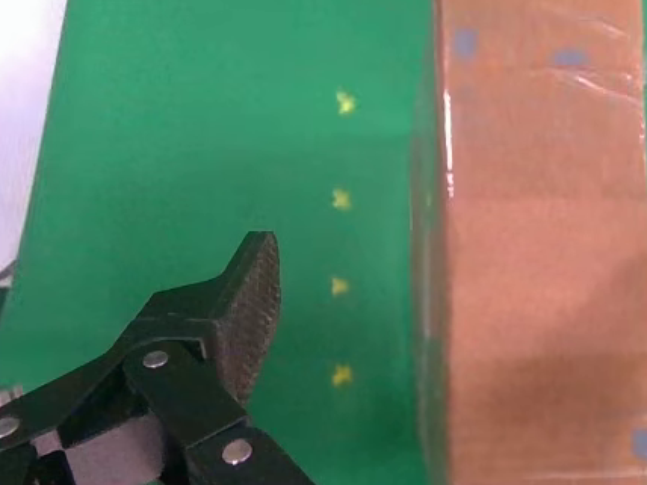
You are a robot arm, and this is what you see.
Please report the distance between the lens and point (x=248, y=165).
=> 28.8 centimeters
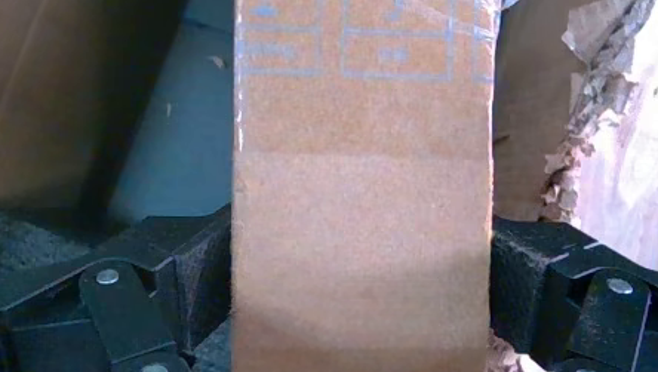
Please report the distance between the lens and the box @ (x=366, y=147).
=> 12.6 centimeters
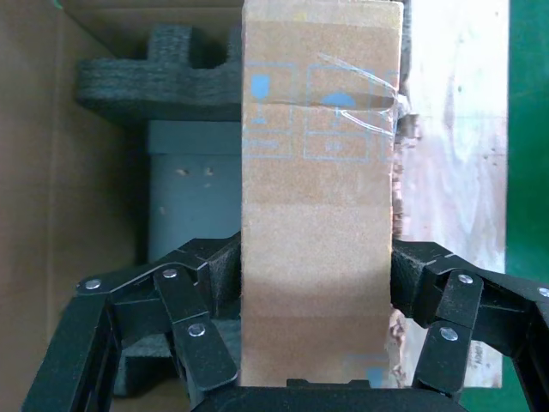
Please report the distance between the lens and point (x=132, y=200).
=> 51.6 centimeters
